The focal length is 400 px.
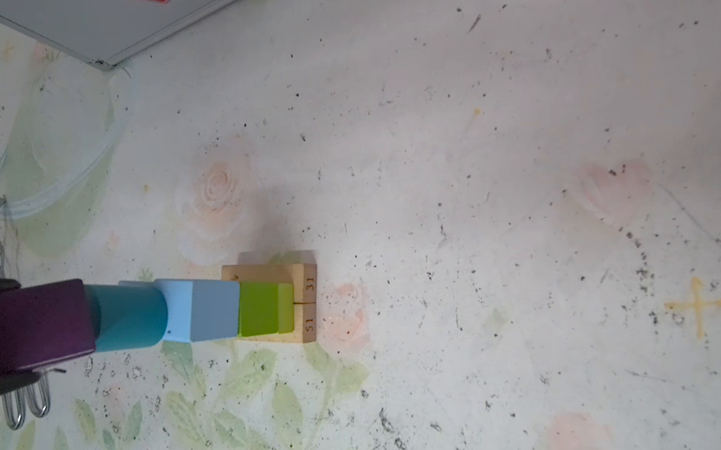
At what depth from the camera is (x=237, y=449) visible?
0.298 metres

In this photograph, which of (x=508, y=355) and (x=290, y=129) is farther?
(x=290, y=129)

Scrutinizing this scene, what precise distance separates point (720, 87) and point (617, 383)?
0.465 feet

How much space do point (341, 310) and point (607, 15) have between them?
22.0 cm

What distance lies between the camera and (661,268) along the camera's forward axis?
17.7 cm

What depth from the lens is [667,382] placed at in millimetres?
167

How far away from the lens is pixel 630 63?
0.653 ft

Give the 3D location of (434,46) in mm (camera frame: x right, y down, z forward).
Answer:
(48, -102, 260)

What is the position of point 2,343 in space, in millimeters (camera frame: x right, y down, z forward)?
(-134, 43, 168)

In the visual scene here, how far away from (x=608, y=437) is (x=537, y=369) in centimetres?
4.5

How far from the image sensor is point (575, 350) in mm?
191

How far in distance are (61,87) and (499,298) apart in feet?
1.619

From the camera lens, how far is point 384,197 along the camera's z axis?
0.863 ft

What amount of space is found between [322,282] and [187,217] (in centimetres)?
14.5

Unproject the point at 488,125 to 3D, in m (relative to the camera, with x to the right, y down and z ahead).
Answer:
(0.076, -0.053, 0.234)

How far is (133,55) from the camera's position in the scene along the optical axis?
0.421 meters

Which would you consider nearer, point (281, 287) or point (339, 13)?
point (281, 287)

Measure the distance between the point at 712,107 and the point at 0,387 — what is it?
0.319 m

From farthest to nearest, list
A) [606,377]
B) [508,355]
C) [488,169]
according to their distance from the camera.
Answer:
[488,169]
[508,355]
[606,377]

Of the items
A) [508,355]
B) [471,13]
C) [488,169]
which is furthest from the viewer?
[471,13]

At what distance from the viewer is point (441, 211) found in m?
0.241

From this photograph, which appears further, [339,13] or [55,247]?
[55,247]

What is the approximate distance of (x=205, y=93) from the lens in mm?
364
